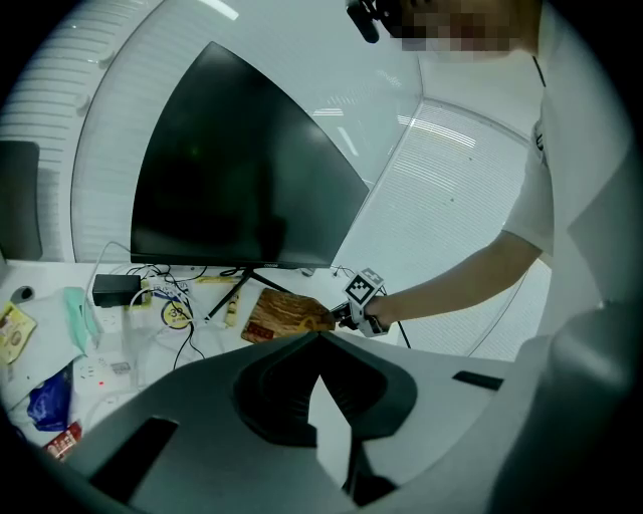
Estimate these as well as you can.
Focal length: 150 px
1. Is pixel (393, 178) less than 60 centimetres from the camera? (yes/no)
No
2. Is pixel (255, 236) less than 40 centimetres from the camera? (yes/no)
Yes
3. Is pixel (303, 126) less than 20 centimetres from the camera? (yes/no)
No
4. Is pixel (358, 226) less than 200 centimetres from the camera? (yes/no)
Yes
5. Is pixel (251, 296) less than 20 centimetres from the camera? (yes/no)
No
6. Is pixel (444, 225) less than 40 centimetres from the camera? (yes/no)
No
